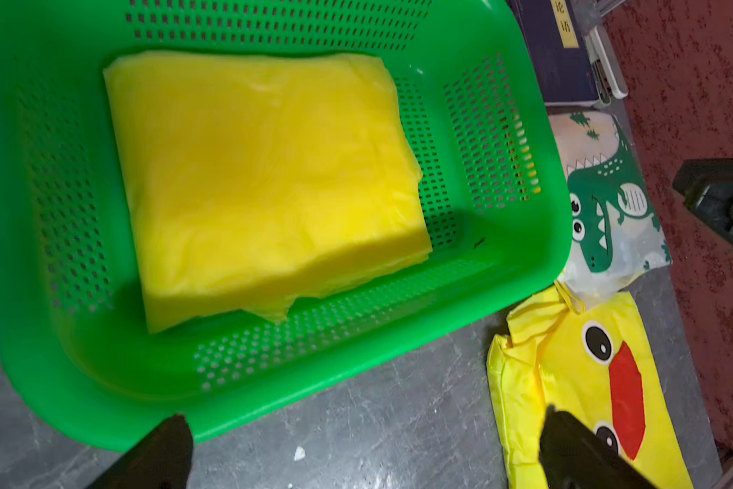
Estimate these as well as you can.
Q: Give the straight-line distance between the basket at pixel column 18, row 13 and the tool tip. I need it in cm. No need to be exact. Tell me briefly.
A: 23 cm, roughly.
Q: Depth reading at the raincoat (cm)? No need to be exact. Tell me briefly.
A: Maybe 27 cm.
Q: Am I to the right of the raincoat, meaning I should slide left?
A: yes
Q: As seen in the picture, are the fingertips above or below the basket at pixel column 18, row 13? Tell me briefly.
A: The fingertips appear below the basket at pixel column 18, row 13 in the picture.
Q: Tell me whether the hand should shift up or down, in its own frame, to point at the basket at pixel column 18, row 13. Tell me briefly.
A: The gripper should go up.
